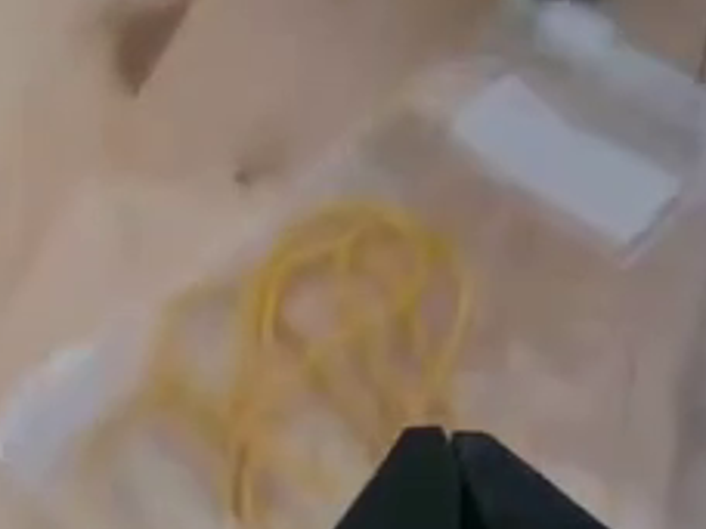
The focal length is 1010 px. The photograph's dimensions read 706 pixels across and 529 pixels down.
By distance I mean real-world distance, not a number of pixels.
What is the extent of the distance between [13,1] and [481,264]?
117 mm

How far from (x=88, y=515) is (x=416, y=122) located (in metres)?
0.105

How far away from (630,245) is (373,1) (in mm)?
82

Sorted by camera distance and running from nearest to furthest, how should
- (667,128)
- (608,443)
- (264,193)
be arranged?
1. (608,443)
2. (264,193)
3. (667,128)

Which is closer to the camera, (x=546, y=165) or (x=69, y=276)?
(x=69, y=276)

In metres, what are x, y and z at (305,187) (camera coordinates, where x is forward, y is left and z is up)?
(0.202, 0.010, 0.015)

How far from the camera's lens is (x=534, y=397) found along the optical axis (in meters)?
0.182

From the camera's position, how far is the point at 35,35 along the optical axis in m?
0.216

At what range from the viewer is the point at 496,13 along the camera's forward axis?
234mm

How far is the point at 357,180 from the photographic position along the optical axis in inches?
8.04

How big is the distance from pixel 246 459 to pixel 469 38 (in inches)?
4.41

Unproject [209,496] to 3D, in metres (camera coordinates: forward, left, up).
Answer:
(0.165, 0.024, -0.039)

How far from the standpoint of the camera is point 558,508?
83 millimetres

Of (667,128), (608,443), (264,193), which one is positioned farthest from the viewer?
(667,128)

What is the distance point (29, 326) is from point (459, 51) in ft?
0.366

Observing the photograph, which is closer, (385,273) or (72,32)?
(385,273)

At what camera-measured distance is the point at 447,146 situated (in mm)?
211

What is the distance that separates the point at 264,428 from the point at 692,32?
14.2cm

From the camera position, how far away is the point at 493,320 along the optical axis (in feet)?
0.622

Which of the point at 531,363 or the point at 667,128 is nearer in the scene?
the point at 531,363

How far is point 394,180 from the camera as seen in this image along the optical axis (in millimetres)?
205

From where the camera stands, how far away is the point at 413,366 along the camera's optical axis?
0.182 m

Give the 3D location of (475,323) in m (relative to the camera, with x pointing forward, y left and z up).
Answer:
(0.189, -0.023, -0.011)
